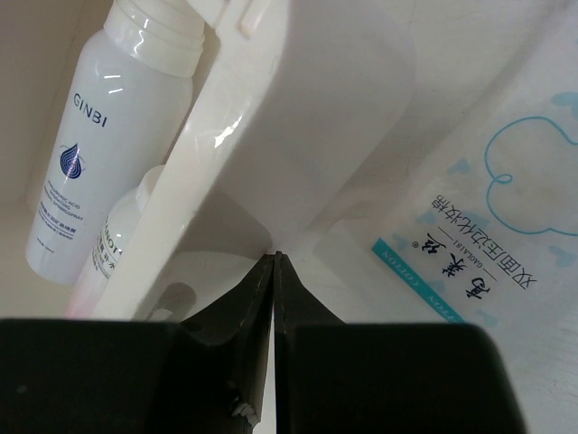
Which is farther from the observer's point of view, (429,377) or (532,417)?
(532,417)

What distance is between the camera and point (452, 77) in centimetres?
17.5

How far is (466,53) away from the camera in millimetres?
170

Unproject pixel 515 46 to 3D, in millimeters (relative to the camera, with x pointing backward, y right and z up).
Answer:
(-158, 102, 79)

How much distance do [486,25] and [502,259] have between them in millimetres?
110

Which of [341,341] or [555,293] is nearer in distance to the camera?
[341,341]

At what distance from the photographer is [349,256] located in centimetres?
19.4

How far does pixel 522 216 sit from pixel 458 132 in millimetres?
42

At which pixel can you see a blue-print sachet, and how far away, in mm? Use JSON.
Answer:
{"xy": [488, 235], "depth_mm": 139}

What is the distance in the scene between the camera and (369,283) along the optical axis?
213 mm

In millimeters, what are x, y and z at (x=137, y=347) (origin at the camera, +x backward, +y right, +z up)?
(-32, -14, -11)

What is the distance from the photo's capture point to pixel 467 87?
172mm

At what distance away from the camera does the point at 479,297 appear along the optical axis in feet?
0.471

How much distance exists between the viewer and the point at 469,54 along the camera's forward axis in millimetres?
169

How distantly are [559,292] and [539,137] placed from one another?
0.184 feet

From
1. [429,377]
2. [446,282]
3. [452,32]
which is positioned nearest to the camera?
[429,377]

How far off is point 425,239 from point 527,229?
3.8 centimetres

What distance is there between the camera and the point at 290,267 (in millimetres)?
127
